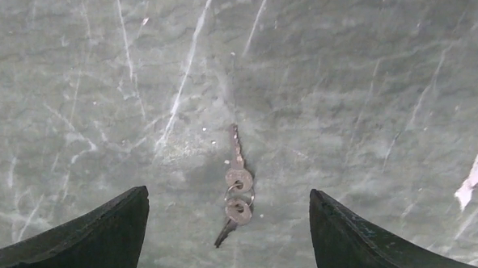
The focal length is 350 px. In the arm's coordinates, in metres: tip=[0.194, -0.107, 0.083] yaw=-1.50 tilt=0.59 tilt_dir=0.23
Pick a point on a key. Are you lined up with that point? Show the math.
Key: at (239, 177)
Spot straight below the gripper: (245, 145)
Gap right in the image ~ -0.003 m
Gap up in the image ~ -0.021 m
Image right, in the arm's axes = (cos(yaw), sin(yaw)) = (cos(-1.50), sin(-1.50)) = (0.071, -0.997)
Image up, in the arm's axes = (-sin(yaw), cos(yaw)) = (0.997, 0.071)
Move = gap right * image right + gap up * image up = -0.003 * (0.071, -0.997) + (-0.021) * (0.997, 0.071) = (-0.021, 0.002) m
Goal = tip + move = (0.194, -0.107) + (-0.021, 0.002) = (0.173, -0.105) m
Distance to move = sqrt((-0.021)**2 + 0.002**2) = 0.021 m
Lined up (within 0.02 m)? 0.021 >= 0.02, so no
